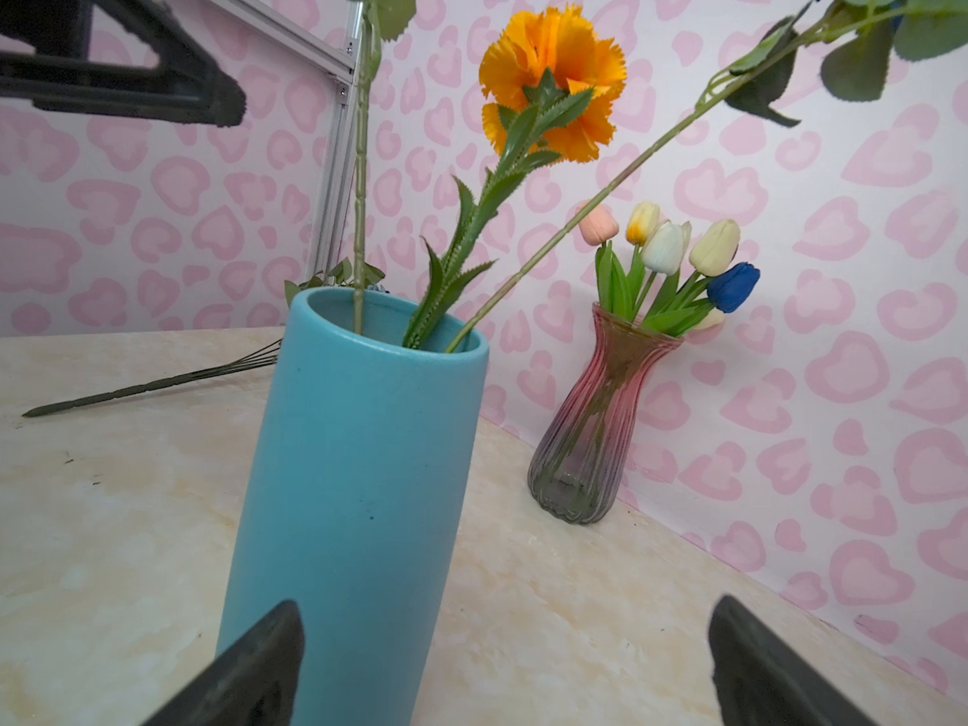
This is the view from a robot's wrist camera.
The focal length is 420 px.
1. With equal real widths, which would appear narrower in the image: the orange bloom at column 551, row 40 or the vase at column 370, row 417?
the orange bloom
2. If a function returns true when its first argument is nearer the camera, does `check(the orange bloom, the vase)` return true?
no
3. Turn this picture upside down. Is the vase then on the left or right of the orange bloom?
right
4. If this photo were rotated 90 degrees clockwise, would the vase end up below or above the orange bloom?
above
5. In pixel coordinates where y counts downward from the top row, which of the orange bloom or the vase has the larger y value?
the vase
